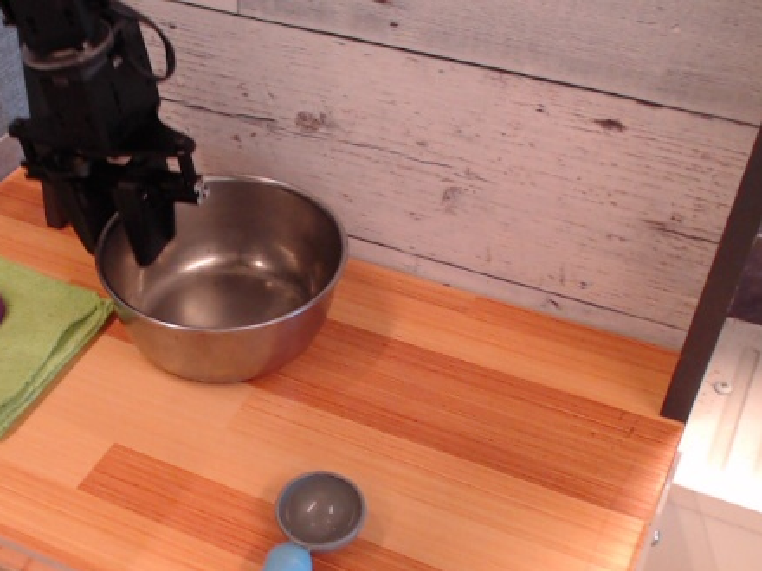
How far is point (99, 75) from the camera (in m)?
0.450
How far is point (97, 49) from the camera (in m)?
0.437
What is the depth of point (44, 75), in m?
0.451
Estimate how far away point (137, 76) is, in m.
0.473
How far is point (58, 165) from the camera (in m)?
0.491
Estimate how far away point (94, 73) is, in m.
0.447
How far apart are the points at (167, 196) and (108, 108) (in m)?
0.046
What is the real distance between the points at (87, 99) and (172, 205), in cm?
7.0
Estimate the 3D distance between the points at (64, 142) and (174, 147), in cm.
5.5
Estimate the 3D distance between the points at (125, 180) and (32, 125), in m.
0.059
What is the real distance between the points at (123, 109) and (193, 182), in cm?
4.5
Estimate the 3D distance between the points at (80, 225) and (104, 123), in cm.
6.3
